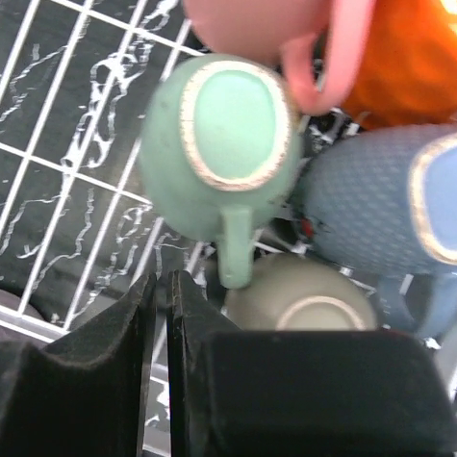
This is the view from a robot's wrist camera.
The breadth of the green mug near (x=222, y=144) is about 0.071 m.
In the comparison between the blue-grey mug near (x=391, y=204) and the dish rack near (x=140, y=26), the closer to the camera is the blue-grey mug.
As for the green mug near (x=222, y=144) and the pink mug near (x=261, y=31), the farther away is the pink mug.
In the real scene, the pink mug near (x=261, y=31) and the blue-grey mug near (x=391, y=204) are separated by 0.100 m, point to point.
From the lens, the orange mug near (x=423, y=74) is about 0.141 m away.
